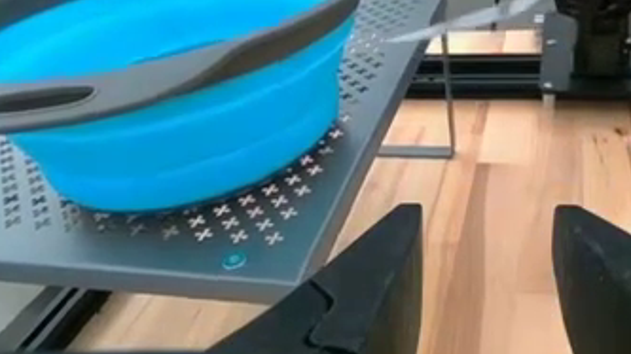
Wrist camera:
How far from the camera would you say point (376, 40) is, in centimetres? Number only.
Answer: 40.8
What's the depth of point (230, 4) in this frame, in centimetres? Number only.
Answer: 36.7
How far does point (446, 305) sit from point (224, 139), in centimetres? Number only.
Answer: 22.6
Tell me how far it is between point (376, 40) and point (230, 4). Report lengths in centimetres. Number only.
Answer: 9.9
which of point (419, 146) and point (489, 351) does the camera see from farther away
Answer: point (419, 146)
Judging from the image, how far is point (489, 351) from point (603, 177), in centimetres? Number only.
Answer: 20.2
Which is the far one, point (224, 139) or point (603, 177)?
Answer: point (603, 177)
